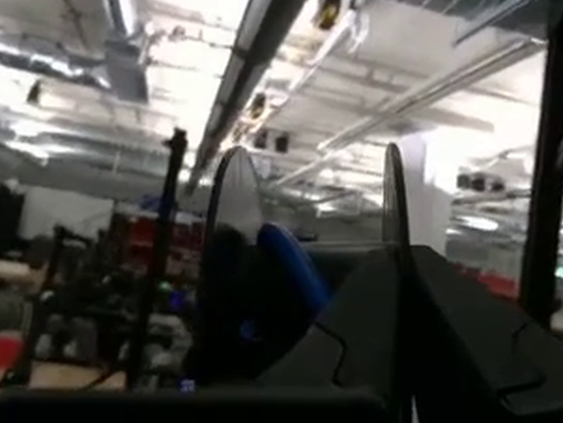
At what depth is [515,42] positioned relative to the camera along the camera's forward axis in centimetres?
342.9

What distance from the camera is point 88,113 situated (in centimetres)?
590.9

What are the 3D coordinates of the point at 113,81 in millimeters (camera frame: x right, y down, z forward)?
(-1470, -1154, 5435)

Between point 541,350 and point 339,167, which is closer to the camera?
point 541,350

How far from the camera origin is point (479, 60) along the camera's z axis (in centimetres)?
377.8

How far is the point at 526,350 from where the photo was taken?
6.5cm

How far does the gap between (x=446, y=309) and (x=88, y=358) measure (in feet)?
10.475

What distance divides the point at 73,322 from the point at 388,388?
10.972 ft

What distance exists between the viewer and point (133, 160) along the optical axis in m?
6.007

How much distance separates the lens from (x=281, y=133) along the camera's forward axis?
595.8cm

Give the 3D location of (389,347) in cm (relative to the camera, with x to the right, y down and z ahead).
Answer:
(1.2, 1.5, 6.9)

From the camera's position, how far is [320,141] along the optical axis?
5.913 m

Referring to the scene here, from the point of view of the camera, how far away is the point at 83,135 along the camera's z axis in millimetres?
5962

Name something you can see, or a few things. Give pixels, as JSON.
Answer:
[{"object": "spool", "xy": [272, 285]}]

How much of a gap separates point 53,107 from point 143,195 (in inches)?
46.32

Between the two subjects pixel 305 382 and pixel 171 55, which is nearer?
pixel 305 382

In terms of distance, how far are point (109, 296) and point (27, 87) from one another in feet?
10.612

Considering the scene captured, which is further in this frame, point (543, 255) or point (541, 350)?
point (543, 255)
